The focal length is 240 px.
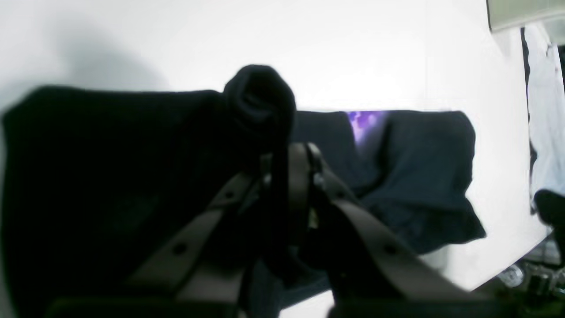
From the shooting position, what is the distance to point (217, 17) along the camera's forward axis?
17.1cm

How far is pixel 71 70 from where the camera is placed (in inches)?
5.08

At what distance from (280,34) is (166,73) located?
10.0 centimetres

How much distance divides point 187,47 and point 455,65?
0.376 meters

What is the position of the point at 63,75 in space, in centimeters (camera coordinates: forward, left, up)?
(12.8, 12.1, 4.6)

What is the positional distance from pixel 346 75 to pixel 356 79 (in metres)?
0.015

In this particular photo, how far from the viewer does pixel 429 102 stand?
1.044 feet

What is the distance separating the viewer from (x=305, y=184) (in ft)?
0.305

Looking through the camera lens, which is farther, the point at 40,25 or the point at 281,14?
the point at 281,14

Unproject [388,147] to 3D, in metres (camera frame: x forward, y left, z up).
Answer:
(0.249, -0.105, 0.014)

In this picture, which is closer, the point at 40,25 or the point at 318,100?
the point at 40,25

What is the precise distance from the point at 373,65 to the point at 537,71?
0.557 meters

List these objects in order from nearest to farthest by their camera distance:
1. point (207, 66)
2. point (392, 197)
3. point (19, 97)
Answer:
point (19, 97) < point (207, 66) < point (392, 197)

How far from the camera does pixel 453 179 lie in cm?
32.9

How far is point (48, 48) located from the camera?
0.124 meters

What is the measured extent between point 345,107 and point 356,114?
0.015m

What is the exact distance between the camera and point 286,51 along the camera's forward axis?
0.205 m

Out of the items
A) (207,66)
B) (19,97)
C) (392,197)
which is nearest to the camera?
(19,97)

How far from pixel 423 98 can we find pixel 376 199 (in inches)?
6.83

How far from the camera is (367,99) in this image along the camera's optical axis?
25.8cm

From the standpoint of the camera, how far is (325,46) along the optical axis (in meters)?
0.228

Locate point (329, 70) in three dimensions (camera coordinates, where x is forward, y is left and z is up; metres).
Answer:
(0.231, -0.041, 0.088)

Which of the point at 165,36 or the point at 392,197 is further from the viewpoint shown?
the point at 392,197
